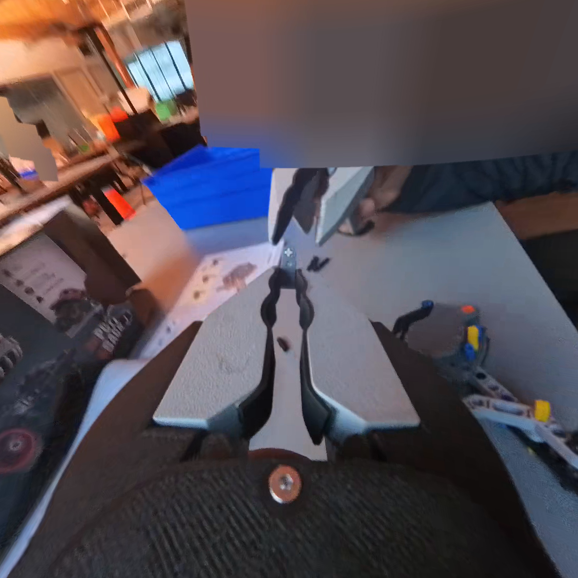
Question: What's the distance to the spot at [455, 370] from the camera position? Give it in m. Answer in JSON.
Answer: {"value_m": 0.152}

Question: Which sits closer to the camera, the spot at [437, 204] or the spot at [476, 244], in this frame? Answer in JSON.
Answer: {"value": "spot at [476, 244]"}

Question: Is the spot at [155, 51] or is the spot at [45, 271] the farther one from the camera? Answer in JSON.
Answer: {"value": "spot at [155, 51]"}

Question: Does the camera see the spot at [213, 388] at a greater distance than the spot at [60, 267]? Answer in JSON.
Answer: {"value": false}

